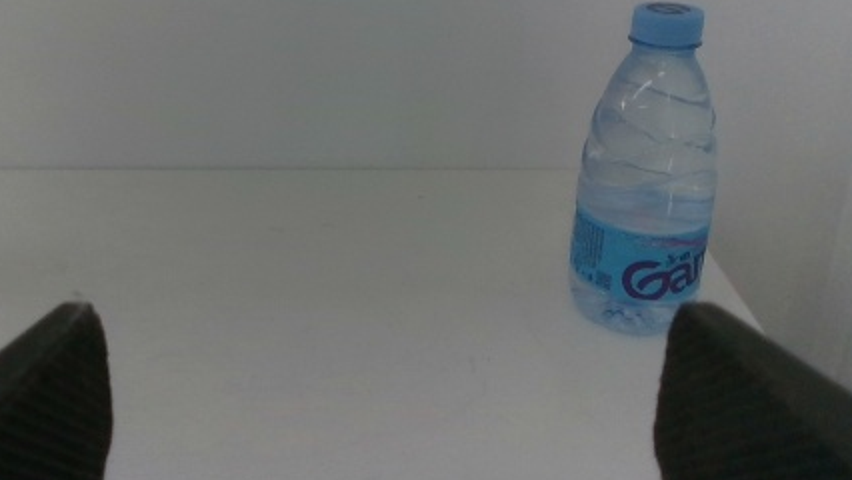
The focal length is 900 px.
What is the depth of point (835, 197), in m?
0.660
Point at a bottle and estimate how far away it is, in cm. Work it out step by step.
Position in the image: (647, 177)
Endpoints: (627, 333), (669, 3)
Span in the image = sqrt((669 - 627)^2 + (333 - 3)^2) = 333 px
Physical span: about 16.6 cm
Depth = focal length * physical span / span in the image = 900 * 16.6 / 333 = 44.9 cm
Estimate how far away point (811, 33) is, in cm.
61.3
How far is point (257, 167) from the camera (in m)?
0.663
